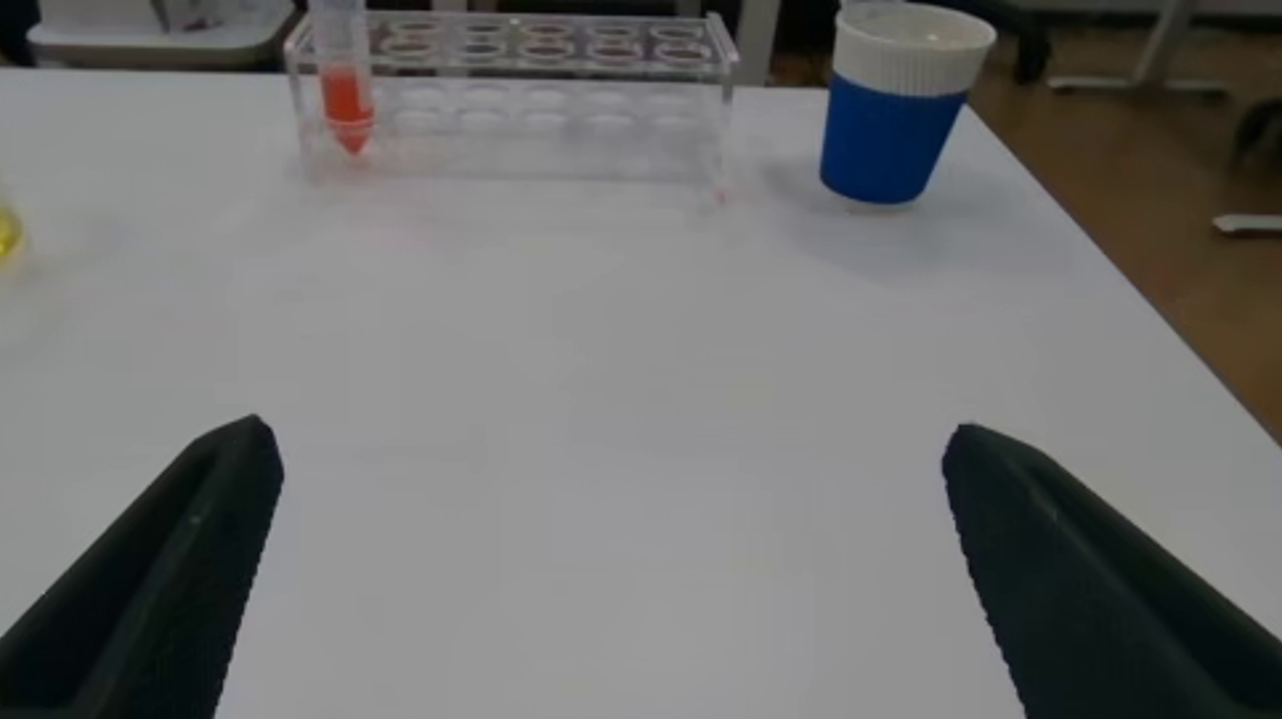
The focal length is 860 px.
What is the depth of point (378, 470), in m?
0.326
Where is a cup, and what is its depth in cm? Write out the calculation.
Location: (911, 49)
Edge pixels: (828, 96), (960, 111)
Size in the image = √((960 − 828)² + (111 − 96)²) = 133 px
True size ≈ 6.6 cm
Depth = focal length × true size / size in the image = 860 × 6.6 / 133 = 42.7 cm
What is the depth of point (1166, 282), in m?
1.851
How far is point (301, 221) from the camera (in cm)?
46.4
